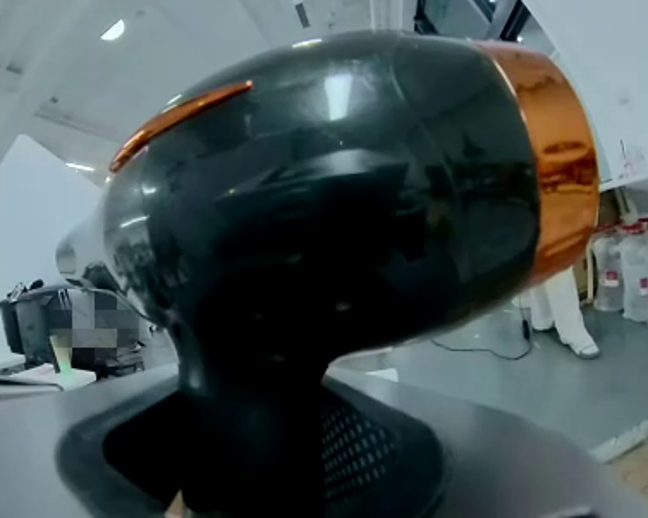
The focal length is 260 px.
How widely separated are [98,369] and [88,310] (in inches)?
27.61

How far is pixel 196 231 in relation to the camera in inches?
2.78

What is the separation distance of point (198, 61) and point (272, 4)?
2.23 meters

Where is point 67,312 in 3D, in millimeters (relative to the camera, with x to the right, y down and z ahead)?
(-2486, 630, 1738)

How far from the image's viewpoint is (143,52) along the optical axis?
3513 millimetres

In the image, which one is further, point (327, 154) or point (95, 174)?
point (95, 174)

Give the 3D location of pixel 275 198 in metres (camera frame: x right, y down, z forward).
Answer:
(-0.013, -0.017, 0.071)

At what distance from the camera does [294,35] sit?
4696 millimetres

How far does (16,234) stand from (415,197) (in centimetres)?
419.9

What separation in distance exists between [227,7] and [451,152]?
6.42 meters

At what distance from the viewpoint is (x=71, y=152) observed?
480.3cm

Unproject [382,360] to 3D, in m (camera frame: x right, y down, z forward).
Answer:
(0.427, 0.710, 1.818)

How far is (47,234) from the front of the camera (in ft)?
7.42

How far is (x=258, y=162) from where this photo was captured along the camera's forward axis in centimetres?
7.2

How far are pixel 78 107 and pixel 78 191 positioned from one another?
10.413 feet

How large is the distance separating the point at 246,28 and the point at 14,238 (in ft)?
20.22

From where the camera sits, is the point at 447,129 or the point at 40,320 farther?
the point at 40,320

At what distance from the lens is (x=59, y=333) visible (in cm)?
158.1

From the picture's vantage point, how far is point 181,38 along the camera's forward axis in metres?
3.73

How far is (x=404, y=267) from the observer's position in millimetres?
84

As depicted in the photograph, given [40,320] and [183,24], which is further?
[183,24]

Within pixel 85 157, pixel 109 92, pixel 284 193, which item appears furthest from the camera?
pixel 85 157

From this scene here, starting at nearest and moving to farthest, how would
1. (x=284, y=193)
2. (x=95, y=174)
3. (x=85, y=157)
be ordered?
(x=284, y=193) < (x=85, y=157) < (x=95, y=174)
